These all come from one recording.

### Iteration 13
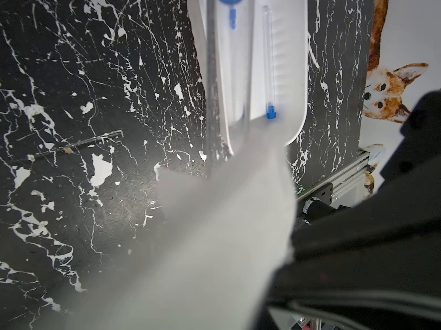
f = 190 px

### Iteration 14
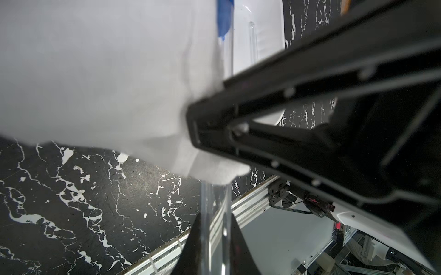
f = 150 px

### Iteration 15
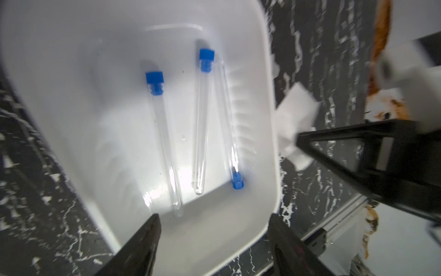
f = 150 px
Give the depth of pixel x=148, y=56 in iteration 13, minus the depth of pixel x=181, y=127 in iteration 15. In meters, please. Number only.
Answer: 0.058
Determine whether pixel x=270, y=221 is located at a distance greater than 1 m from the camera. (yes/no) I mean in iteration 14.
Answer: No.
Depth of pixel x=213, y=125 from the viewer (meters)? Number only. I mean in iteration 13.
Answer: 0.296
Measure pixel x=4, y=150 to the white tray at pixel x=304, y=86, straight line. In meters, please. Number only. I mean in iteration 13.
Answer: 0.386
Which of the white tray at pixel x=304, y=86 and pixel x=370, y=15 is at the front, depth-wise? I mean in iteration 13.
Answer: white tray at pixel x=304, y=86
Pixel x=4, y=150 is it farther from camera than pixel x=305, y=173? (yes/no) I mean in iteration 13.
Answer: No.
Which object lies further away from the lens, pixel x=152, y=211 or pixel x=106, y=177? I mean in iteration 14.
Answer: pixel x=152, y=211
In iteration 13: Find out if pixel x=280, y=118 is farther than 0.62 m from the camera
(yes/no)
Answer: No.
